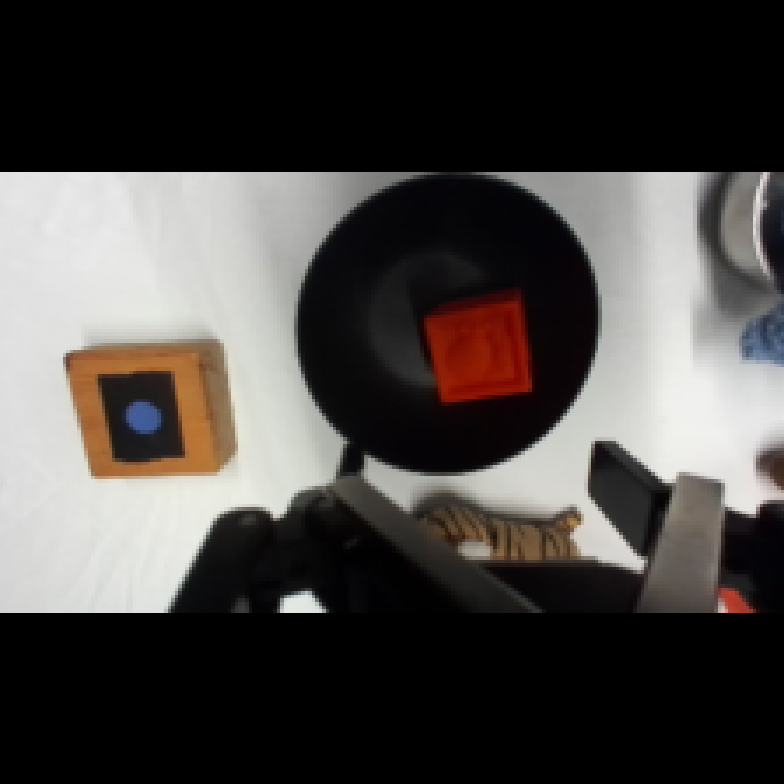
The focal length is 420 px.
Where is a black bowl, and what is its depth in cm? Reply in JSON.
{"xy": [418, 246], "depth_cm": 29.0}
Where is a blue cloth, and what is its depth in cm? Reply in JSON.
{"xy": [764, 337], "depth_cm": 25.2}
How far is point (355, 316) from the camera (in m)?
0.298
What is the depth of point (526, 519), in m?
0.353
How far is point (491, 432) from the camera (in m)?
0.287
